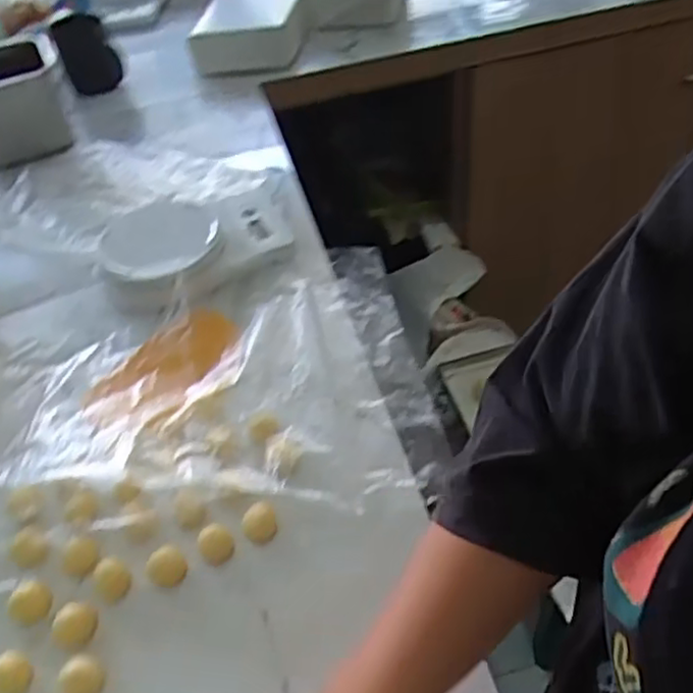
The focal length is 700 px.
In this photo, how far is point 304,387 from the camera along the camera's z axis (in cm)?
56.3

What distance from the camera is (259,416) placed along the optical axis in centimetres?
54.7

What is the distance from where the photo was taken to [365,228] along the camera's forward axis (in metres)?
1.287

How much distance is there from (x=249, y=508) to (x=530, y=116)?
968 mm

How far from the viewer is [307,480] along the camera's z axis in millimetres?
505

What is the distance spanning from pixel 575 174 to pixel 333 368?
0.999 m

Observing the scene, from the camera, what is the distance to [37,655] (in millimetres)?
454

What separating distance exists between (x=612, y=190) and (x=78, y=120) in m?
1.005

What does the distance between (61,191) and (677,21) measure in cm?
92.9

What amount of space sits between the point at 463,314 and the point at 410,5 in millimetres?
591

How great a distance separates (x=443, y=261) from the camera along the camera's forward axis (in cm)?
108.7

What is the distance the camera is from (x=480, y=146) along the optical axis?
1.281 meters

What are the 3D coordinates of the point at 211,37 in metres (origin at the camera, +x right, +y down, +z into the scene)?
(-0.185, -0.423, 0.964)

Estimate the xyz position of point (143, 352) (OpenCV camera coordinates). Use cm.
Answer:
(-18.1, 0.5, 62.9)

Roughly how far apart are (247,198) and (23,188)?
29.5cm

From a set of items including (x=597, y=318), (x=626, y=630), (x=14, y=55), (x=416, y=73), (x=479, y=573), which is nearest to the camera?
(x=626, y=630)

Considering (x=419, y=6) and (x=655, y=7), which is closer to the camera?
(x=655, y=7)

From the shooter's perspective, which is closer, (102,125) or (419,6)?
(102,125)

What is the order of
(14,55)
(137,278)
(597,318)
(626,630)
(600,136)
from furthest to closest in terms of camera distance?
(600,136) → (14,55) → (137,278) → (597,318) → (626,630)

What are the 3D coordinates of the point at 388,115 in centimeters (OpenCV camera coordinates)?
(6.8, -37.0, 113.0)

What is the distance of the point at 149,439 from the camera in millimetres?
526

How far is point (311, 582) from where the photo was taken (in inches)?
18.55

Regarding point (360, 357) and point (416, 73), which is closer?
point (360, 357)
